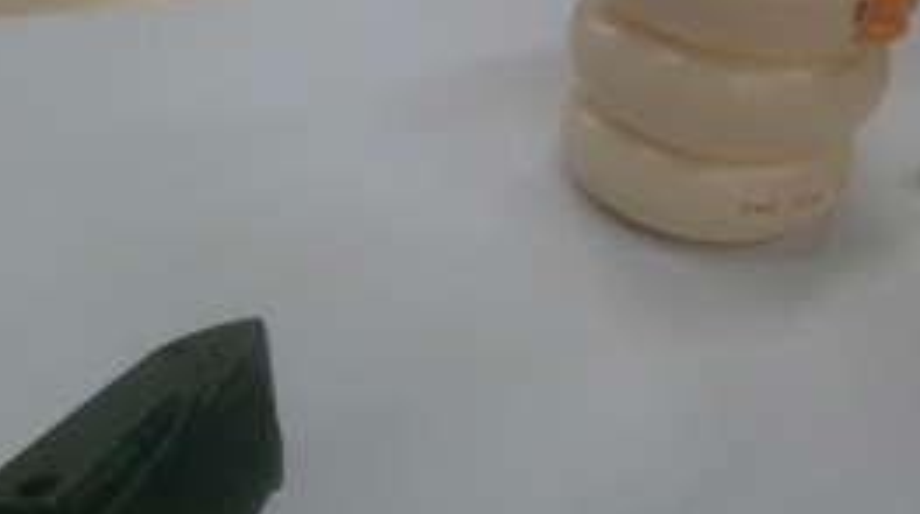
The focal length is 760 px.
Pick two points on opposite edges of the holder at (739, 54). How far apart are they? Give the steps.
True size ≈ 9.4 cm
Edges: (572, 43), (885, 71)
Apparent size = √((885 - 572)² + (71 - 43)²) = 314 px
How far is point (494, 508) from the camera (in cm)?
17.4
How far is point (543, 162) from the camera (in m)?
0.282
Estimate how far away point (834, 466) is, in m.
0.191
